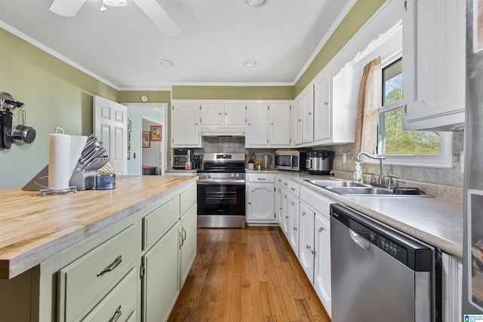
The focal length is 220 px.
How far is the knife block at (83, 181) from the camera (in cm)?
122.9
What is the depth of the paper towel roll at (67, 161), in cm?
108.5
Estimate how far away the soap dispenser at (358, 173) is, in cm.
190.2
